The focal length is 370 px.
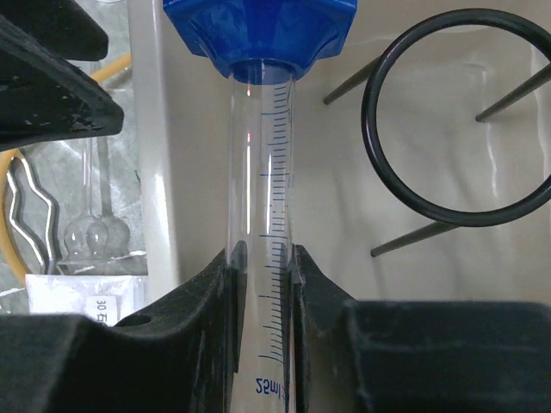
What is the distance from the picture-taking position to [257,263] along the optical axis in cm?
11.3

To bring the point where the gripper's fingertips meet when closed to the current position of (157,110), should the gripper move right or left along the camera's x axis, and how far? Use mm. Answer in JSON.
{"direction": "left", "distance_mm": 37}

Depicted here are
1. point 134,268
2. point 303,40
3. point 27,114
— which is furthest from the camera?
point 134,268

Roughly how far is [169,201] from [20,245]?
0.23 meters

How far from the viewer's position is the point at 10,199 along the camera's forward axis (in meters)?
0.29

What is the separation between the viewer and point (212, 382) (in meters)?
0.09

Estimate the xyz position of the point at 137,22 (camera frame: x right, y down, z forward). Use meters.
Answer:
(-0.048, -0.064, 0.129)

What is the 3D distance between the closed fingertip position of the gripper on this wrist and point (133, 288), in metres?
0.15

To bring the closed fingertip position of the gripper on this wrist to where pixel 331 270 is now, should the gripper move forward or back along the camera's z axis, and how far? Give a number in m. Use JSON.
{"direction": "forward", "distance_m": 0.113}

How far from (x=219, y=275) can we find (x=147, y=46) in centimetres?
8.3

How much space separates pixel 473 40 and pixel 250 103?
0.23 meters

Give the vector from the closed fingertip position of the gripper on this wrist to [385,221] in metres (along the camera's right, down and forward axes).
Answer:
(0.080, -0.007, 0.110)

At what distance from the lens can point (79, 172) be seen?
0.28m

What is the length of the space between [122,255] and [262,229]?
0.662 ft

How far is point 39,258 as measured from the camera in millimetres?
283

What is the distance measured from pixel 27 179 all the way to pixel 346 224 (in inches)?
9.59

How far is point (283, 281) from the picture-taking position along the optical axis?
112 millimetres

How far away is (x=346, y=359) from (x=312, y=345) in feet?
0.07

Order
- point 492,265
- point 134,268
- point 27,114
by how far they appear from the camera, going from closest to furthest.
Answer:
point 27,114 < point 492,265 < point 134,268

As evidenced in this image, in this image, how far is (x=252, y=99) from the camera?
0.351 feet

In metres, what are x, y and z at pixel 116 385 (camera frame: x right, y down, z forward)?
(-0.019, 0.021, 0.045)

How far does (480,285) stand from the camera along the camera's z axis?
252 millimetres

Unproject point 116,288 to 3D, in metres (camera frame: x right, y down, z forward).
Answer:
(-0.110, 0.057, 0.261)

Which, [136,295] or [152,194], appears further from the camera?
[136,295]

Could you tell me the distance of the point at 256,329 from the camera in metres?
0.11

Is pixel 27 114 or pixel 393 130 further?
pixel 393 130

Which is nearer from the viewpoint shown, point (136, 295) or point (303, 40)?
point (303, 40)
